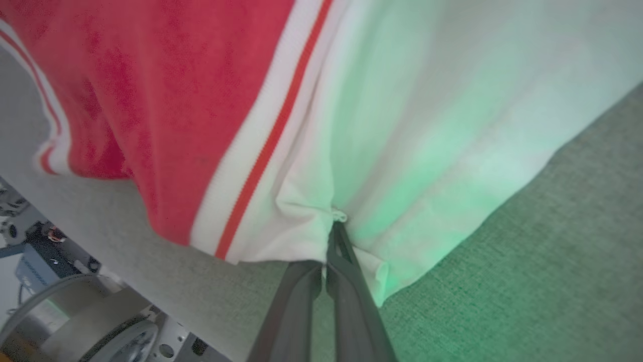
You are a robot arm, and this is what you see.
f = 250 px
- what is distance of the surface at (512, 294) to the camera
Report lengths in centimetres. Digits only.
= 8.2
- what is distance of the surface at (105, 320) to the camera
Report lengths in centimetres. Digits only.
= 23.9
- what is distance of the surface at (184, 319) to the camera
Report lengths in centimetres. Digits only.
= 13.1
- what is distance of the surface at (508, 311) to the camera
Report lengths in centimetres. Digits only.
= 8.3
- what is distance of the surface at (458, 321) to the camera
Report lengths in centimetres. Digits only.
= 8.8
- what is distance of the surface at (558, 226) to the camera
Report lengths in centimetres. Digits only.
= 7.4
